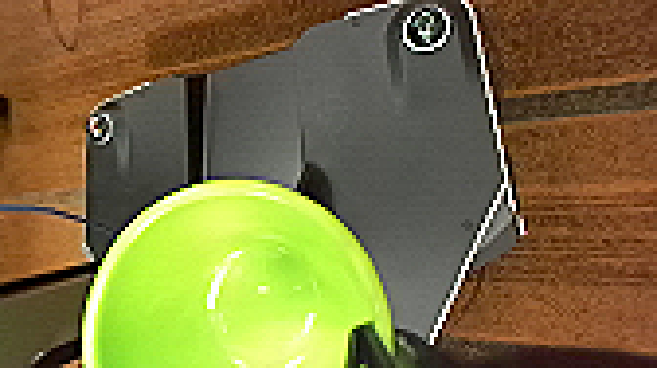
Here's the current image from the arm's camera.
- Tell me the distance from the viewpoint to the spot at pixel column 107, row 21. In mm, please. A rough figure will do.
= 967
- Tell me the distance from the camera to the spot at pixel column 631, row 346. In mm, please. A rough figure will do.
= 559
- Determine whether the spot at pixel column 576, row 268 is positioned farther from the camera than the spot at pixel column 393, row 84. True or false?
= true
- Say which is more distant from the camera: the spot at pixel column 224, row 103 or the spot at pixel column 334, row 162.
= spot at pixel column 224, row 103
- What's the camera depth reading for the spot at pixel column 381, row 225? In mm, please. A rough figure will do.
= 410
